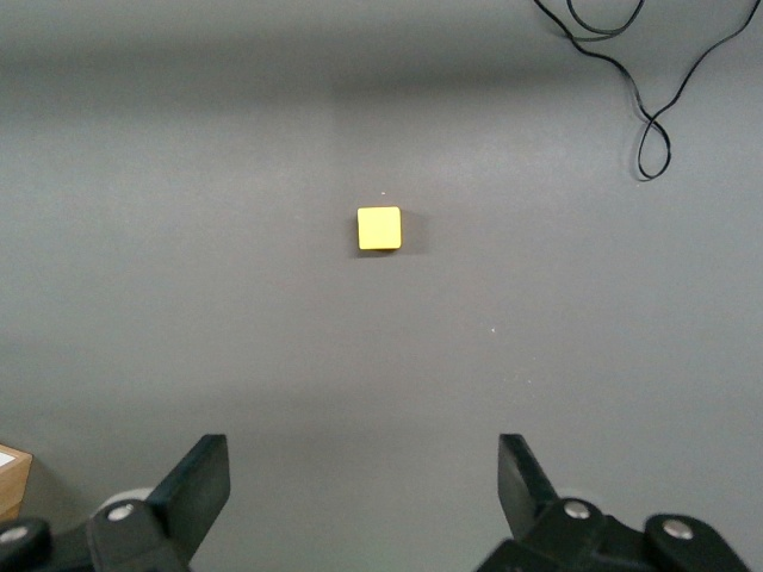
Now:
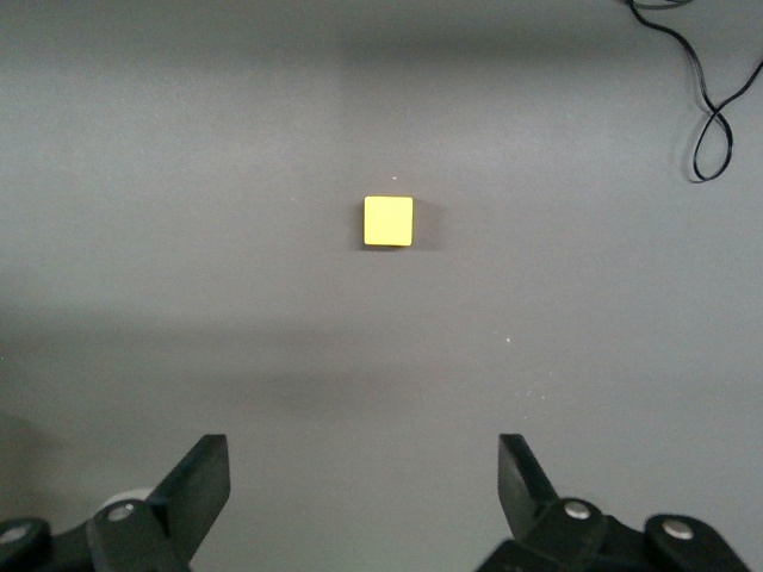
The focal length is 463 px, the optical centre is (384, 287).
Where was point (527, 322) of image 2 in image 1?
[508, 312]
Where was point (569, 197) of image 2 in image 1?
[535, 200]
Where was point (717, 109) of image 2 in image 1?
[652, 117]
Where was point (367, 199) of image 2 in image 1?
[360, 210]
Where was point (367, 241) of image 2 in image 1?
[362, 246]
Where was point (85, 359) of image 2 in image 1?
[117, 370]
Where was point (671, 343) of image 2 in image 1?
[640, 324]
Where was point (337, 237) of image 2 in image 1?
[337, 247]
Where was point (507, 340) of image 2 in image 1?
[492, 330]
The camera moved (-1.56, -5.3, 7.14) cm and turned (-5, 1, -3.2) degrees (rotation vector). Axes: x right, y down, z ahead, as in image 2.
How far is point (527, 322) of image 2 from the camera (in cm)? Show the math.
In image 1: (508, 312)
Lens distortion: small
Corrected for the turn = (508, 312) rotated by (5, -1, 3.2) degrees = (499, 278)
Shift in y = 278 − 322 = -44 px
Pixels from centre = 278 − 287 = -9 px
Depth = (focal length × move down − pixels from centre × move ahead) / shift = (463 × (-5.3) − (-9) × 7.14) / (-44) = (-2453.9 − (-64.26)) / (-44) = -2389.64 / (-44) = 54.3 cm
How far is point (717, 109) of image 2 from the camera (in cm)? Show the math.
In image 1: (652, 117)
Lens distortion: small
Corrected for the turn = (652, 117) rotated by (5, -1, 3.2) degrees = (661, 87)
Shift in x = 661 − 717 = -56 px
Pixels from centre = 661 − 384 = 277 px
Depth = (focal length × move right − pixels from centre × move ahead) / shift = (463 × (-1.56) − 277 × 7.14) / (-56) = (-722.28 − 1977.78) / (-56) = -2700.06 / (-56) = 48.2 cm
